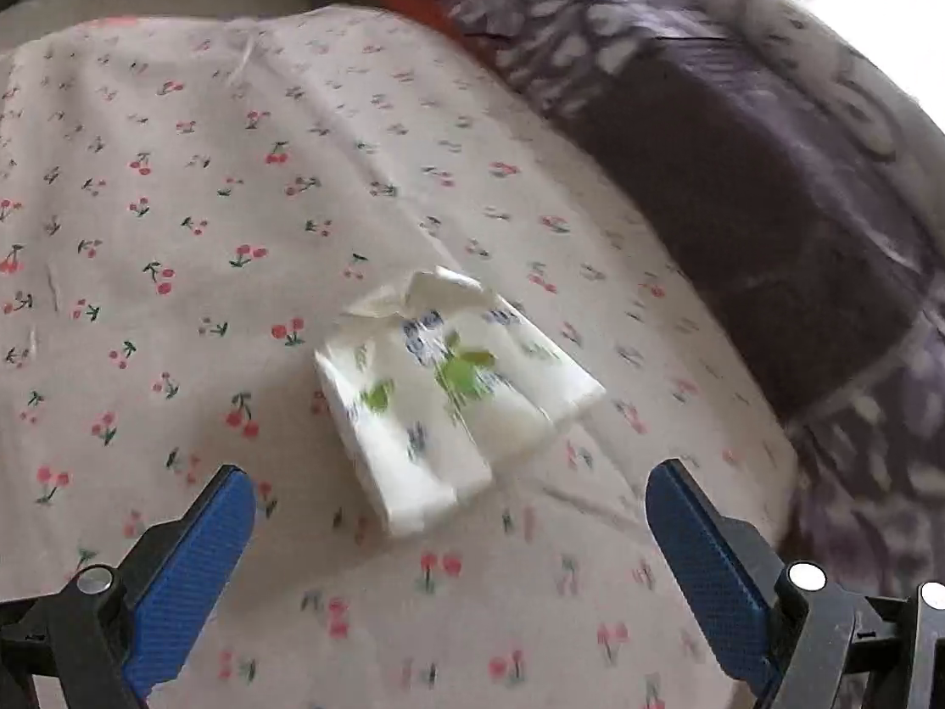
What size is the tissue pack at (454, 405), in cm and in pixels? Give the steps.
Actual span ≈ 7.7 cm
Edges: (371, 292), (500, 467)
Apparent span = √((500 − 371)² + (467 − 292)²) = 217 px
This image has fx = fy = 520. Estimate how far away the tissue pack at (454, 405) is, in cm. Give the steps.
Distance = focal length × actual span / apparent span = 520 × 7.7 / 217 = 18.5 cm
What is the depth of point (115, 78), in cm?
26.3
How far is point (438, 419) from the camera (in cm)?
17.3
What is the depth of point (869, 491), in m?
0.24
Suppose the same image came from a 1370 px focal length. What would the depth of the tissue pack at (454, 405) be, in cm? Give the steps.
Distance = focal length × actual span / apparent span = 1370 × 7.7 / 217 = 48.6 cm
